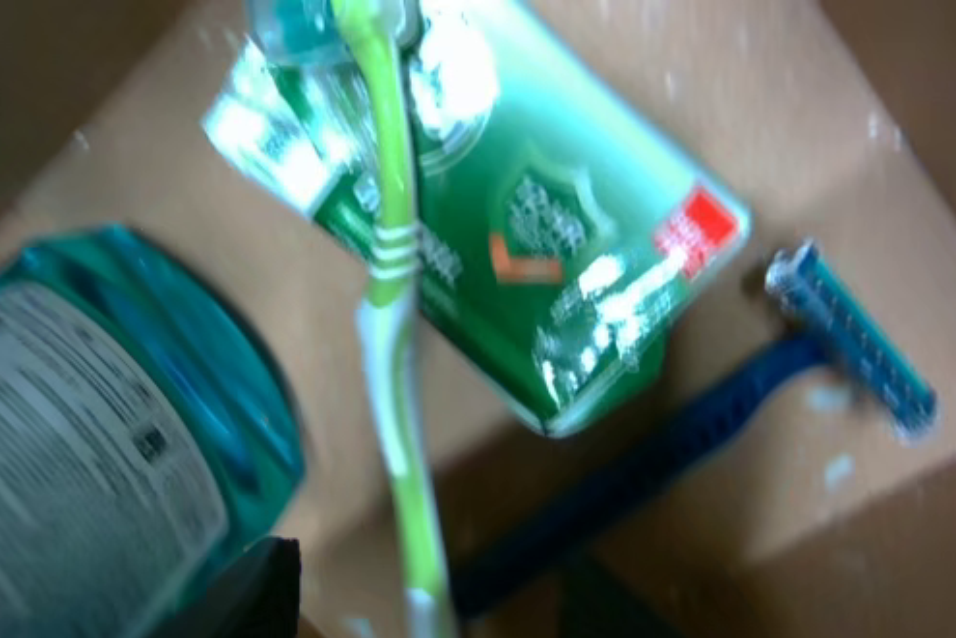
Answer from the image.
Query: If the picture were mirrored top-to-bottom, would the bottle near [56, 451] then sit nearer the top edge than the green packet near [584, 229]?
Result: Yes.
Query: Suppose the green packet near [584, 229] gets towed away from the bottle near [56, 451]. Which side of the green packet near [584, 229] is at the back, left or right?
Result: Left.
Query: Which side of the image, right or left, is farther from the bottle near [56, 451]?
Result: Right.
